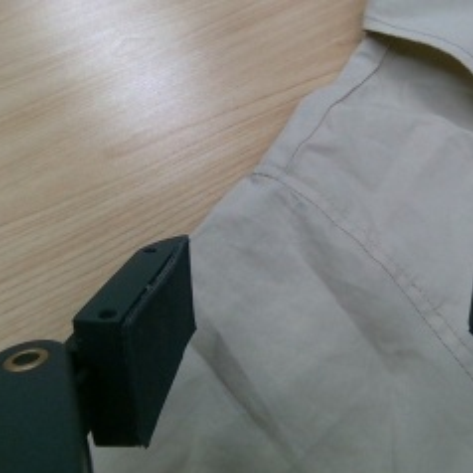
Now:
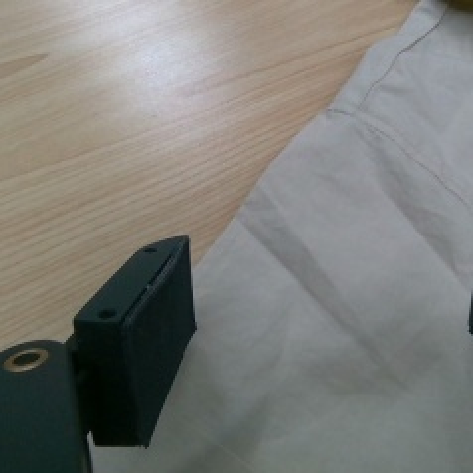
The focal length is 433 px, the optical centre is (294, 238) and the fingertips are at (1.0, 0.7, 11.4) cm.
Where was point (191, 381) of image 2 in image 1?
out of view
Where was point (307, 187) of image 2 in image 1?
[224, 263]
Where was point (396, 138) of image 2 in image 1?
[321, 203]
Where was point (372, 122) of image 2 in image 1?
[297, 186]
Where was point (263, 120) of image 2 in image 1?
[191, 181]
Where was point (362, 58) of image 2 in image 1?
[294, 112]
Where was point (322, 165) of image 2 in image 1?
[242, 238]
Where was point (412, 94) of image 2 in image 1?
[342, 152]
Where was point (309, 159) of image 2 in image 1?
[227, 232]
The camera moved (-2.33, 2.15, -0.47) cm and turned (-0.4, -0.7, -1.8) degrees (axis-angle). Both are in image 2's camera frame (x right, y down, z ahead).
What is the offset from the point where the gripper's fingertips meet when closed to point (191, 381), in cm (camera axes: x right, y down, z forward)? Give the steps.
Match in image 1: out of view, so can't triangulate
Depth by eye: about 11.1 cm
Right of the camera = (x - centre x) * depth / focal length = (191 - 294) * 11.1 / 433 = -2.6 cm
Down from the camera = (y - centre y) * depth / focal length = (381 - 238) * 11.1 / 433 = 3.7 cm
From the fingertips = (right, down, depth) - fingertips = (-2.6, 3.7, 11.1) - (1.0, 0.7, 11.4) = (-3.6, 3.0, -0.3) cm
Is that point where the fingertips would close? no
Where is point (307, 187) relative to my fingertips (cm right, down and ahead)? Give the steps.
Match in image 1: (224, 263)
Lens distortion: small
Corrected for the turn = (224, 263) rotated by (0.4, 0.7, 1.8) degrees = (229, 258)
Shift in x = 229 - 307 = -78 px
Pixels from centre = 229 - 294 = -65 px
Depth = (focal length * move right - pixels from centre * move ahead) / shift = (433 * (-2.33) - (-65) * (-0.47)) / (-78) = (-1008.89 - 30.55) / (-78) = -1039.44 / (-78) = 13.3 cm
Right of the camera = (x - centre x) * depth / focal length = (307 - 294) * 13.3 / 433 = 0.4 cm
Down from the camera = (y - centre y) * depth / focal length = (187 - 238) * 13.3 / 433 = -1.6 cm
From the fingertips = (right, down, depth) - fingertips = (0.4, -1.6, 13.3) - (1.0, 0.7, 11.4) = (-0.6, -2.3, 1.9) cm
Is that point where the fingertips would close? no
